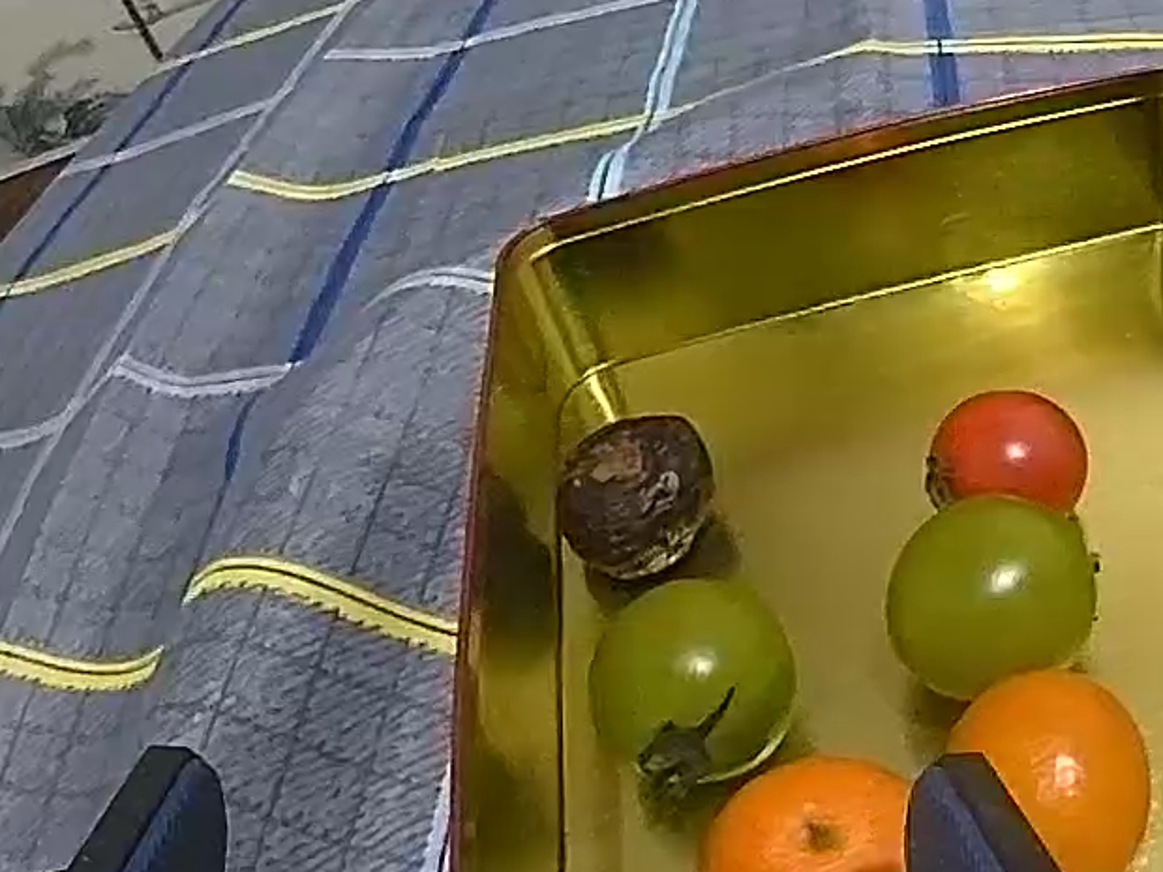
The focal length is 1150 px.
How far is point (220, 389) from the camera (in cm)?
35.0
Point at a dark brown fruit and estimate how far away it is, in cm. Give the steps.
Location: (633, 497)
Endpoints: (558, 497), (711, 497)
Size in pixels = 711 - 558 = 153 px
Real size ≈ 3.2 cm
Depth = focal length × real size / size in pixels = 1150 × 3.2 / 153 = 24.1 cm
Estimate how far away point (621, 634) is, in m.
0.196
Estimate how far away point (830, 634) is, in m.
0.220
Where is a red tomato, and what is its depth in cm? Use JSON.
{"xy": [1008, 437], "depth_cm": 20.2}
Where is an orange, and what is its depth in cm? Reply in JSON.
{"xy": [800, 852], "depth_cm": 16.0}
